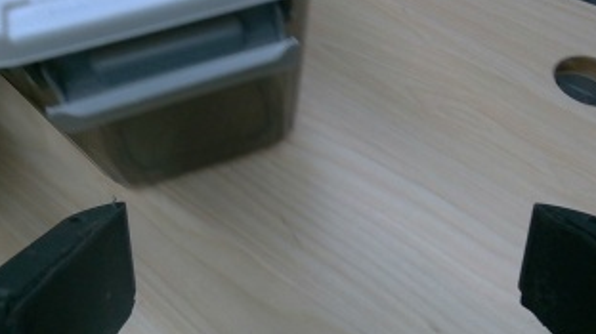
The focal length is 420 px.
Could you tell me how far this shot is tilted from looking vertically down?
34 deg.
